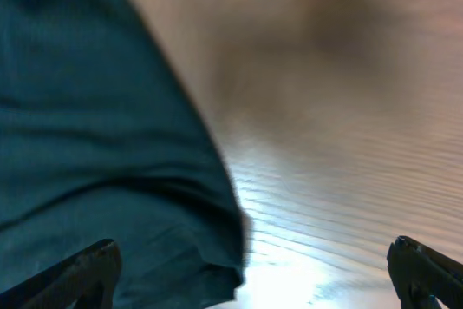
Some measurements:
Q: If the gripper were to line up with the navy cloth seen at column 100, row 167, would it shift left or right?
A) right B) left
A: B) left
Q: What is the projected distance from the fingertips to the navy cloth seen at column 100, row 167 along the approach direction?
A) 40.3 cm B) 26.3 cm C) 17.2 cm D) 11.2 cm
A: D) 11.2 cm
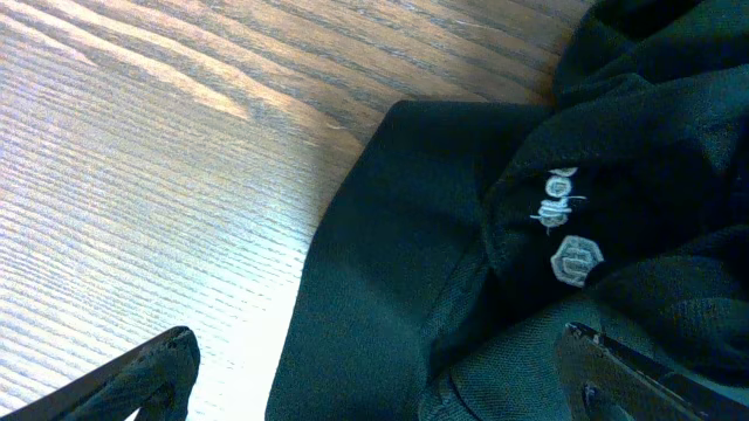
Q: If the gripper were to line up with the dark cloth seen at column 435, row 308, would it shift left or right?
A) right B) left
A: A) right
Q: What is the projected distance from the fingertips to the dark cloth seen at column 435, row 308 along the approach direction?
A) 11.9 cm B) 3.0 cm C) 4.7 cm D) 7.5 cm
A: C) 4.7 cm
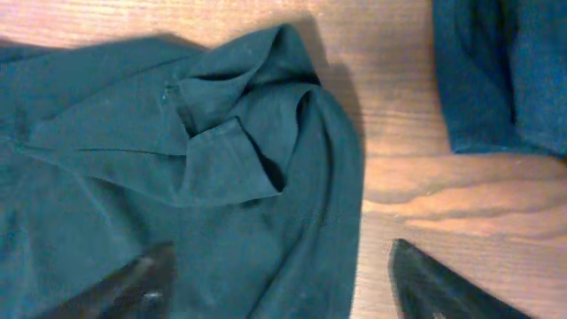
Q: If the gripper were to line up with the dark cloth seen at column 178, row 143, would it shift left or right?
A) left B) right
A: A) left
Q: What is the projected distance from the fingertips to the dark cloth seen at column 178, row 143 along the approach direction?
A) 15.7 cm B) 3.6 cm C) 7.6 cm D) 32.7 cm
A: A) 15.7 cm
